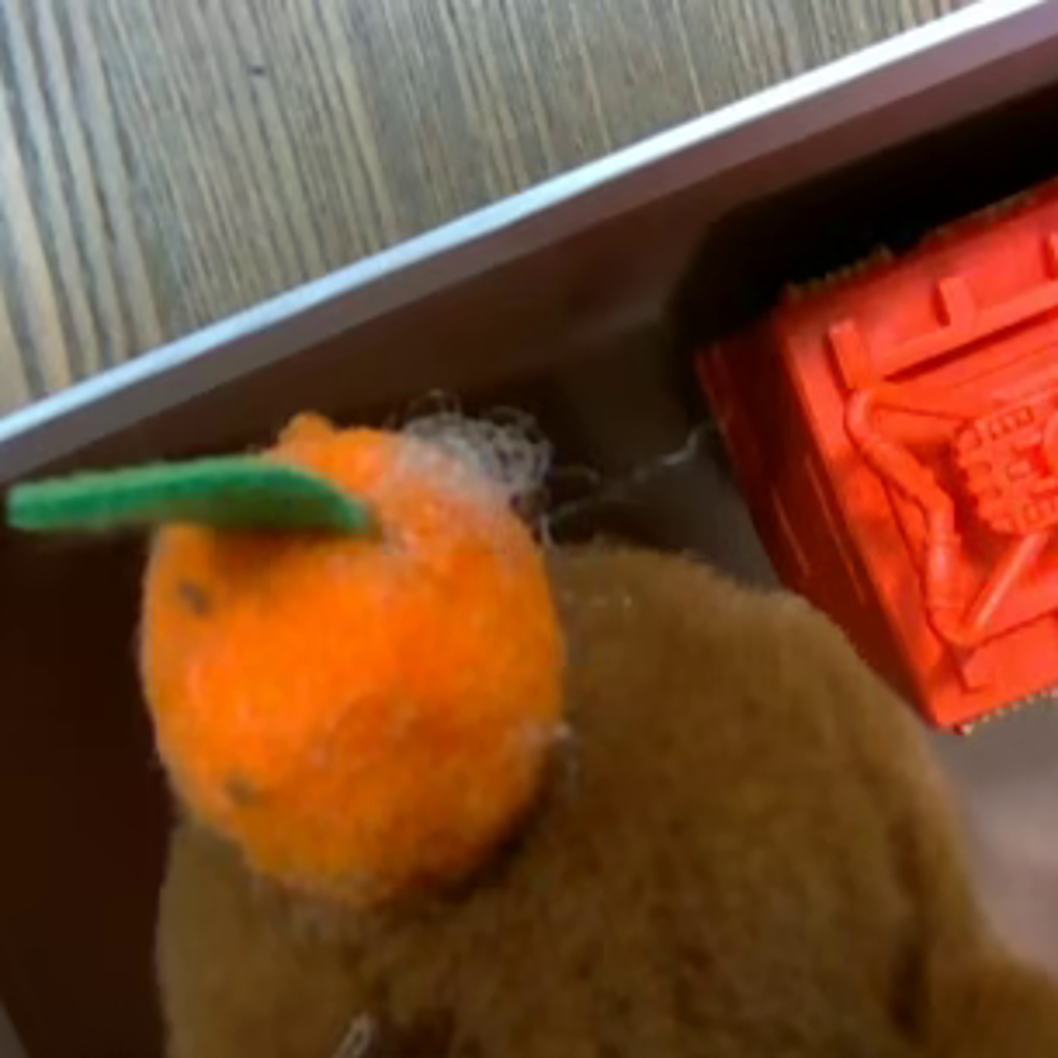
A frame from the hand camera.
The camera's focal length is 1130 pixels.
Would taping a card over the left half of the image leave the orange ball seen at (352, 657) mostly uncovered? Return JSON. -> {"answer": "no"}
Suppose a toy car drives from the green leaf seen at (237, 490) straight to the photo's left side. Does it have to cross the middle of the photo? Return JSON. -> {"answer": "no"}
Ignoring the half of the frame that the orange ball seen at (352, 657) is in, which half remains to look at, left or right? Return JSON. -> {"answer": "right"}
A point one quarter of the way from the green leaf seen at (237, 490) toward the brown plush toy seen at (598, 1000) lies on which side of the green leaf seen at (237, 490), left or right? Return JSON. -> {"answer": "right"}
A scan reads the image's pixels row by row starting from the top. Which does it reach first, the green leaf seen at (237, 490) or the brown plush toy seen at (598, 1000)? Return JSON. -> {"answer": "the green leaf"}
